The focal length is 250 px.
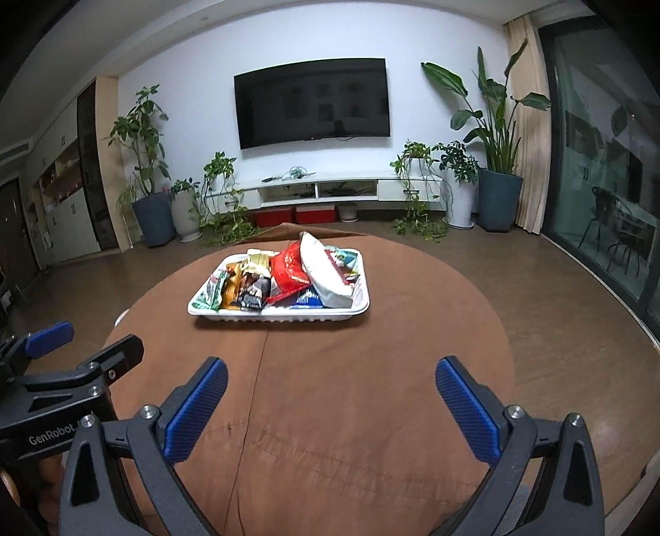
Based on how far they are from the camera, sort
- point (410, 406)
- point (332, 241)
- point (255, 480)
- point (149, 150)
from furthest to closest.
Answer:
point (149, 150) > point (332, 241) > point (410, 406) > point (255, 480)

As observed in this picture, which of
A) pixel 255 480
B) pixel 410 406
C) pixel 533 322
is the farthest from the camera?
pixel 533 322

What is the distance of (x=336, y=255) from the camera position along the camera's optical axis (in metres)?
0.436

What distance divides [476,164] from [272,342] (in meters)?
2.478

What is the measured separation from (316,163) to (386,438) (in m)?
2.304

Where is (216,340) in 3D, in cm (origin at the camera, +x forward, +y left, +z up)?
(33.7, 16.6, -8.1)

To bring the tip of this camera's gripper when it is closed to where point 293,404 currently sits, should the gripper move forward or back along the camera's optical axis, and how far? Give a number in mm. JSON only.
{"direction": "forward", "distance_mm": 119}

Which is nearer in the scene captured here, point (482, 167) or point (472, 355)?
point (472, 355)

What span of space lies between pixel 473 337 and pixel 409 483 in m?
0.217

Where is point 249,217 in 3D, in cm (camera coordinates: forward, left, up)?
(225.3, 76.7, 63.8)

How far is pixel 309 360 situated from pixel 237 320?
143 millimetres

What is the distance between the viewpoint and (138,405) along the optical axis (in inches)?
9.08

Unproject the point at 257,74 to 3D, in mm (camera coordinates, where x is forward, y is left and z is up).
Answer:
(1607, 657, 1894)

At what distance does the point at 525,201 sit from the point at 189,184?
133.72 inches

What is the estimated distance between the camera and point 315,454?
19.7cm

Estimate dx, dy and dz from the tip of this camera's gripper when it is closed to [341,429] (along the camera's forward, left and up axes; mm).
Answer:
(91, -10, -106)

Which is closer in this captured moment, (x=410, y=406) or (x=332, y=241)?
(x=410, y=406)

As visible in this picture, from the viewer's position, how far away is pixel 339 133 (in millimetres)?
1949

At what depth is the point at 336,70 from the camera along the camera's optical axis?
1608mm

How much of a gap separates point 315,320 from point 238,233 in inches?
81.00

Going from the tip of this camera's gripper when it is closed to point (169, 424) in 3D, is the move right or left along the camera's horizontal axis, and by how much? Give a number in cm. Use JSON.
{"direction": "left", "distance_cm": 5.0}

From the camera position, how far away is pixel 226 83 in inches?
65.03

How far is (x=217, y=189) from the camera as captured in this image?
2.090 m

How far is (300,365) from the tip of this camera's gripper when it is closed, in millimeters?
180

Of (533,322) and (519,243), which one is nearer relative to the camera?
(533,322)

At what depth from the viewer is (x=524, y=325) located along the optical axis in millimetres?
1022

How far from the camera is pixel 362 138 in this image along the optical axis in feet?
6.554
